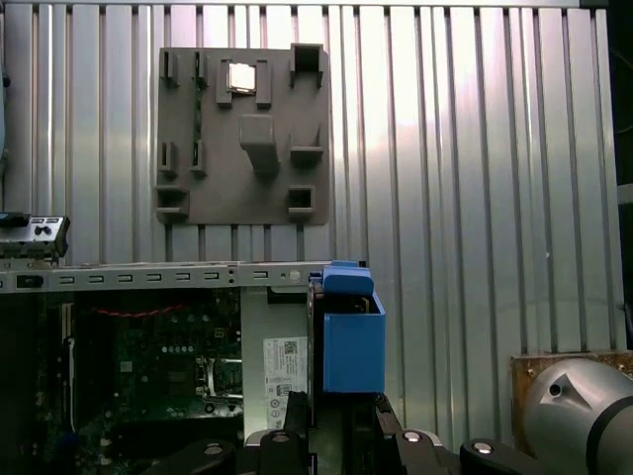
what is distance of point <59, 303> to the camera Answer: Approx. 44.1 cm.
Does the gap between the lens and point <177, 239> exceed 100 cm? Answer: No.
For this image, determine the depth of point <21, 378>. Answer: Approx. 41.7 cm.
